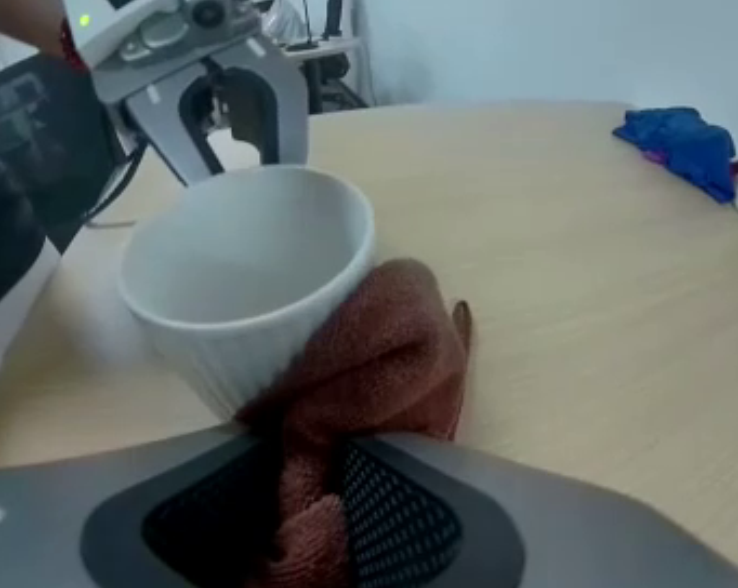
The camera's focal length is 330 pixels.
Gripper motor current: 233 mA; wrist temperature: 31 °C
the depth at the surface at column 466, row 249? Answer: 253 millimeters
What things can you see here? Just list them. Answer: Two grippers, a white container, a brown cloth, a crumpled blue item, a wooden table
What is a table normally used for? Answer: Putting things on or working at
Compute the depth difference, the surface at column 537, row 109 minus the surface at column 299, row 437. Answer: 421 millimeters
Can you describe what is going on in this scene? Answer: A gripper at the bottom of the view is holding a brown cloth against a white, ribbed container on a light wooden table. Another gripper is at the far side of the container. A crumpled blue item lies further back on the table, near a pale wall.
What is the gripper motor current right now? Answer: The gripper motor current is 233 mA.
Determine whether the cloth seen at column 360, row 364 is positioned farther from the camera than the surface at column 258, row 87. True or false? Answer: false
